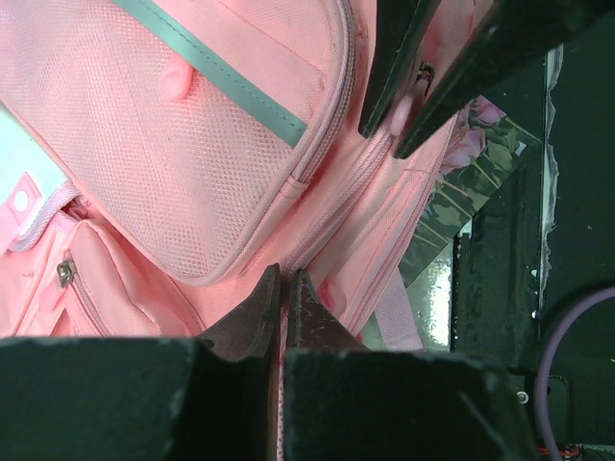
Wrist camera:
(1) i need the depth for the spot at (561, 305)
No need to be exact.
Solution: 28 cm from the camera.
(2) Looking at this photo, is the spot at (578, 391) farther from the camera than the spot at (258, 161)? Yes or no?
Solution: yes
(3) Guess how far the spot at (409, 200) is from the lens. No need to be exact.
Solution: 17 cm or so.
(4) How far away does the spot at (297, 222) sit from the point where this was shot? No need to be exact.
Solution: Close to 15 cm.
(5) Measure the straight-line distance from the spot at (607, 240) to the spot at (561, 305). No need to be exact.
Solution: Best guess: 6 cm.
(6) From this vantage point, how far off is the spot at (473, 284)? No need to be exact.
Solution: 30 cm, roughly.
